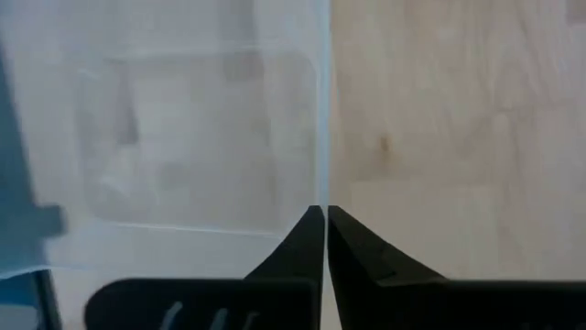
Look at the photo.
The depth of the point at (365, 190) is 0.19 meters.
The distance separating the point at (347, 82) and the point at (518, 48) is roughly 0.10 meters.
The estimated depth of the point at (267, 226) from the camera is 0.20 meters.
Along the camera's viewing axis, the point at (518, 48) is 0.18 meters out.
The camera is separated from the point at (243, 170) by 0.20 meters.
A string stretched from the point at (448, 237) to the point at (197, 21) would measure 0.22 meters.
